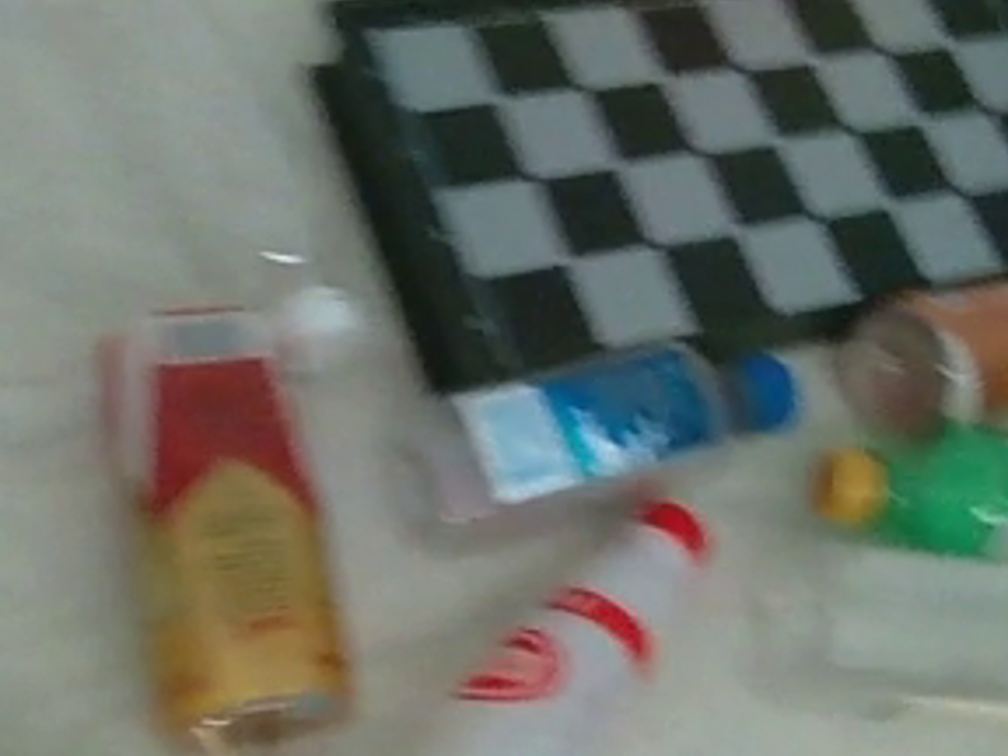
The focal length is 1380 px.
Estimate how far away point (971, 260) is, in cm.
59.3
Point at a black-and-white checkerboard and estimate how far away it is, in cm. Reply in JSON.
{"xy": [729, 152], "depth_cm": 58.3}
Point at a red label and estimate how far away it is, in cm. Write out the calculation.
Position in the image: (225, 537)
Edge pixels: (181, 314), (264, 744)
Size in the image = sqrt((264 - 181)**2 + (744 - 314)**2) = 438 px
Real size ~ 14.4 cm
Distance = focal length * real size / size in the image = 1380 * 14.4 / 438 = 45.4 cm
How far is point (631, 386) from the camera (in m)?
0.504
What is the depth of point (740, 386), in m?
0.538
